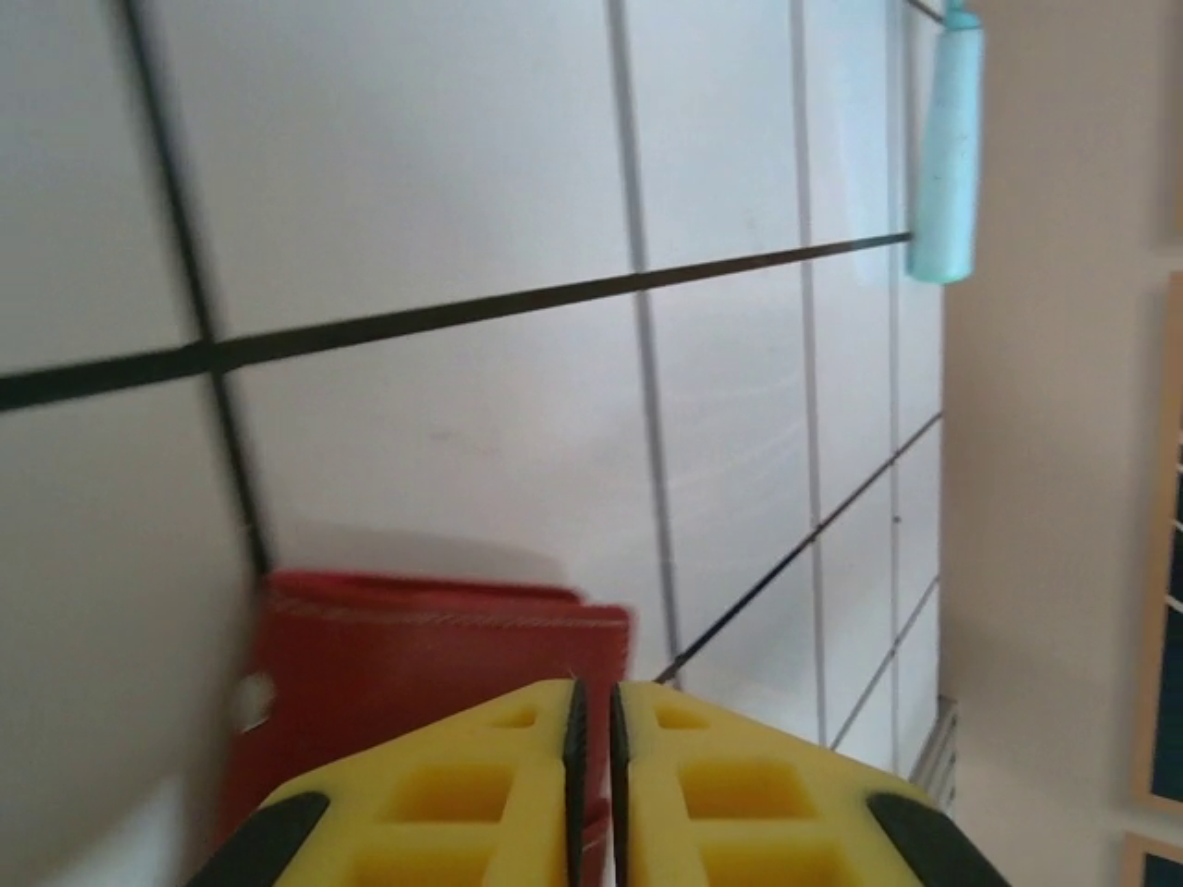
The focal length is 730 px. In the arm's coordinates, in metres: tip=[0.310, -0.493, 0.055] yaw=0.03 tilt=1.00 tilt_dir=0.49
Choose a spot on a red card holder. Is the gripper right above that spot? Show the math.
Red card holder: at (363, 656)
Spot straight below the gripper: (451, 666)
Gap right in the picture: about -0.013 m
Gap up in the picture: about 0.004 m
Picture right, in the arm's axes = (cos(yaw), sin(yaw)) = (cos(0.03), sin(0.03)) = (1.000, 0.030)
Picture up, in the arm's axes = (-sin(yaw), cos(yaw)) = (-0.030, 1.000)
Move = gap right * picture right + gap up * picture up = -0.013 * (1.000, 0.030) + 0.004 * (-0.030, 1.000) = (-0.013, 0.004) m
Target = tip + move = (0.310, -0.493) + (-0.013, 0.004) = (0.297, -0.489) m
Distance to move = sqrt((-0.013)^2 + 0.004^2) = 0.014 m
Lined up (within 0.02 m)? 0.014 < 0.02, so yes
